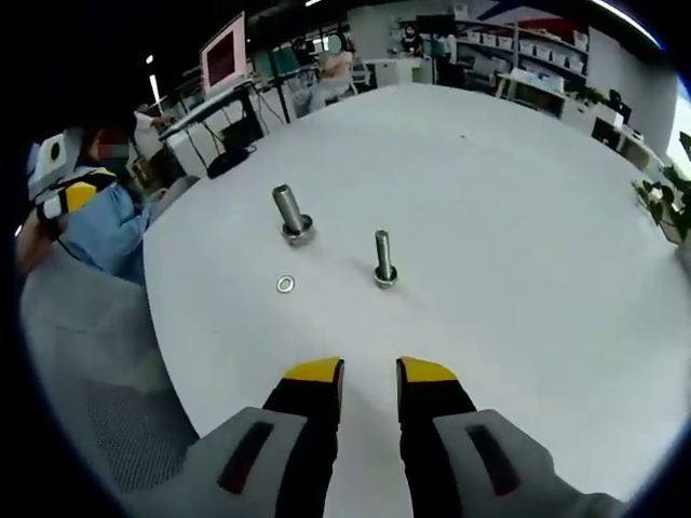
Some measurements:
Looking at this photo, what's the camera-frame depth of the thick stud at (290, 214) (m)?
0.216 m.

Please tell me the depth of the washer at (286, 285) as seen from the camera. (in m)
0.212 m.

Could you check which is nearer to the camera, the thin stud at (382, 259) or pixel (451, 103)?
The thin stud at (382, 259).

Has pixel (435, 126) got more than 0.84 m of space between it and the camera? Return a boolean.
False

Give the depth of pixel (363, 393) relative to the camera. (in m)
0.143 m.

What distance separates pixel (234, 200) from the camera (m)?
0.335 m.

